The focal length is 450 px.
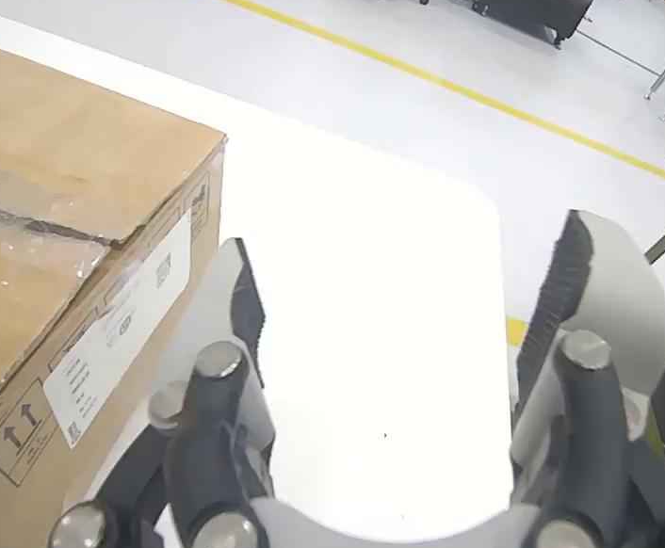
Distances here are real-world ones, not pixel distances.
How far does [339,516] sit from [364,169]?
0.402m

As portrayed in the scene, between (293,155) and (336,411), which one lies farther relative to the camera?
(293,155)

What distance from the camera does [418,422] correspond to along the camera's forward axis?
0.398m

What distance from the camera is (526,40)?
2.831 metres

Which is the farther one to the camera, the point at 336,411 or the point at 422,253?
the point at 422,253

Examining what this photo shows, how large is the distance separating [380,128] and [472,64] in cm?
101.3

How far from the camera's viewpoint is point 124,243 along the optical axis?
0.247 meters

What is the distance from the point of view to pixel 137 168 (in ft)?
0.917

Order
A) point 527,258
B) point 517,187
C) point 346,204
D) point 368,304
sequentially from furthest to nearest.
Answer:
point 517,187, point 527,258, point 346,204, point 368,304

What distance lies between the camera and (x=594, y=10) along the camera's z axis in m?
3.717

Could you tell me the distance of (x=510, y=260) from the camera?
58.84 inches

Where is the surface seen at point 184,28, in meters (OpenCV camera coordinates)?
(-0.606, -0.986, 1.854)

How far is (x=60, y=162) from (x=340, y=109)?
163.0cm

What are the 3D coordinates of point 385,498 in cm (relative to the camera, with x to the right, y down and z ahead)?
(3.9, 17.3, 35.5)

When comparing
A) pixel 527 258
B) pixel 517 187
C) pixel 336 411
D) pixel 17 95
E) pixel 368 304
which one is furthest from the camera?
pixel 517 187

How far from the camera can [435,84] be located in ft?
6.977

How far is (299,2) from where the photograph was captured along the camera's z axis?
2.295 meters

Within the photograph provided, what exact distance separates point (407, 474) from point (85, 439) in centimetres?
22.7

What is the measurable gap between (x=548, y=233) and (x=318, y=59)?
1244 mm

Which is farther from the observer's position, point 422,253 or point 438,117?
point 438,117

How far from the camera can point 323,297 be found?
45.8 cm

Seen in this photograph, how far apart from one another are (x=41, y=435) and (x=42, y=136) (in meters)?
0.166

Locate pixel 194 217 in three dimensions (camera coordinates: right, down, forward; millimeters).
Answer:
(-92, -37, 318)
